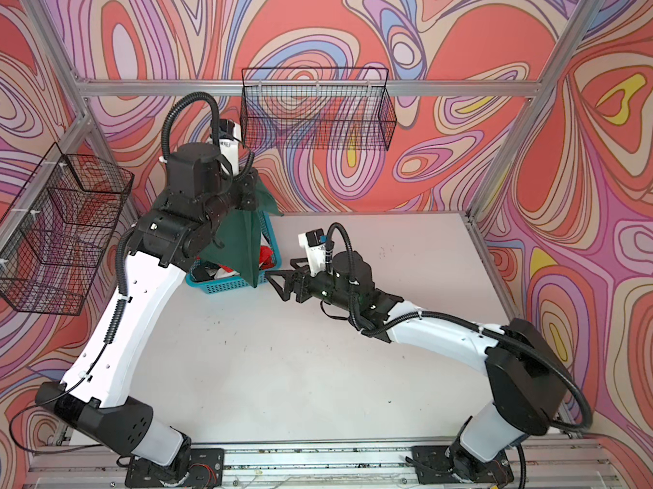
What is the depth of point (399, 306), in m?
0.623
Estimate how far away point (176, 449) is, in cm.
63.3
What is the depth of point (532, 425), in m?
0.461
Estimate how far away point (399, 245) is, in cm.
116.5
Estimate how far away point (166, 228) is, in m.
0.448
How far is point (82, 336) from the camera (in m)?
0.975
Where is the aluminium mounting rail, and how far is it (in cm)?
(364, 485), 72.9 cm
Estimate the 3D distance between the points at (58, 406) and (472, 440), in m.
0.646
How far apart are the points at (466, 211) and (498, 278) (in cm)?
28.1
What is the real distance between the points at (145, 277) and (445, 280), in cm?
92.0
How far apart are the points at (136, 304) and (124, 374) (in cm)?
8.5
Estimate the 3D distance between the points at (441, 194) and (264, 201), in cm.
81.0
